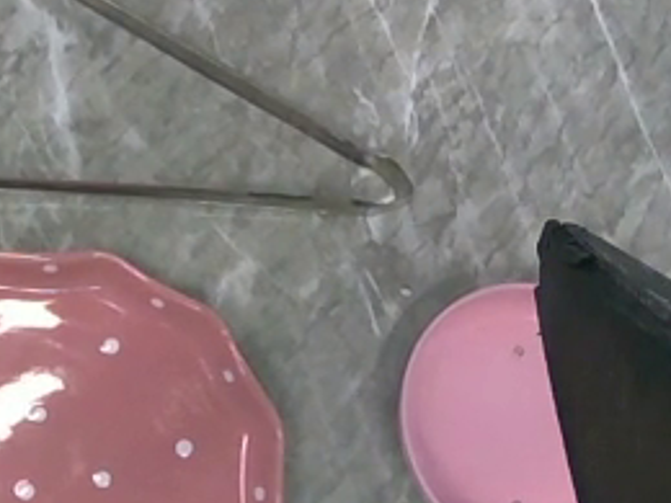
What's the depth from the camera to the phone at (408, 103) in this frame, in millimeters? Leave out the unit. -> Phone not visible
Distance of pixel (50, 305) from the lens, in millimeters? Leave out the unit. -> 410
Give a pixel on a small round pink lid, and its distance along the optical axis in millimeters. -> (483, 424), 443 millimeters
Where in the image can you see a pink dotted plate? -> (83, 501)
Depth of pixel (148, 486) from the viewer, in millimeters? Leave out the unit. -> 411
